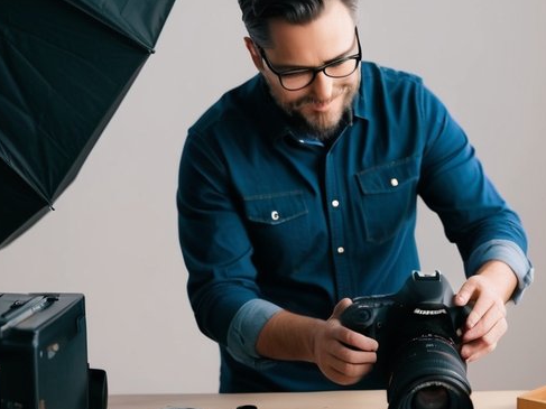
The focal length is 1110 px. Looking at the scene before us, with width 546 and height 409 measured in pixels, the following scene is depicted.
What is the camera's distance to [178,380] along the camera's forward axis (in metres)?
3.65

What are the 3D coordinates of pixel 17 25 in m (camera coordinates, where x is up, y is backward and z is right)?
(0.23, -1.41, -0.32)

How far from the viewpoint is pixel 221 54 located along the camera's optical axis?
11.5ft

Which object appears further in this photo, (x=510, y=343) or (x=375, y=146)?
(x=510, y=343)

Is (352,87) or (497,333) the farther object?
(352,87)

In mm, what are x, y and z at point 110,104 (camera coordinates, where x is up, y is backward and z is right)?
(125, -1402, -202)

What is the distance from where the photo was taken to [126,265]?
11.8 ft

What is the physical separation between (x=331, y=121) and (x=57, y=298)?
0.55 metres

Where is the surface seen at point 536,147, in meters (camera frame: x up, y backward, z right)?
(0.19, -3.56, 0.86)

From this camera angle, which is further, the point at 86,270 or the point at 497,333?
the point at 86,270

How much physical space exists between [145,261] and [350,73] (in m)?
1.96

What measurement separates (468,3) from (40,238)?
5.08ft

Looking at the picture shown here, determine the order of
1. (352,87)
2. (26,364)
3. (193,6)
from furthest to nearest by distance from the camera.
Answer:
(193,6), (352,87), (26,364)

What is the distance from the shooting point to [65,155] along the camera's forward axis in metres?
1.40

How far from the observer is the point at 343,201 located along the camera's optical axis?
191 cm

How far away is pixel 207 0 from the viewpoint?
349 centimetres

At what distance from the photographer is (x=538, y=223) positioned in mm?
3582

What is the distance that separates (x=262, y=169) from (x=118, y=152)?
1.73 meters

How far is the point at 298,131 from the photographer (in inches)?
74.0

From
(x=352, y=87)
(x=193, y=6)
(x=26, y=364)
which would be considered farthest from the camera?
(x=193, y=6)

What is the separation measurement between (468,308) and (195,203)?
22.3 inches

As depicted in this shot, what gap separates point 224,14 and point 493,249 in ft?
6.25

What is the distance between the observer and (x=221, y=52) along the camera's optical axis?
351 cm
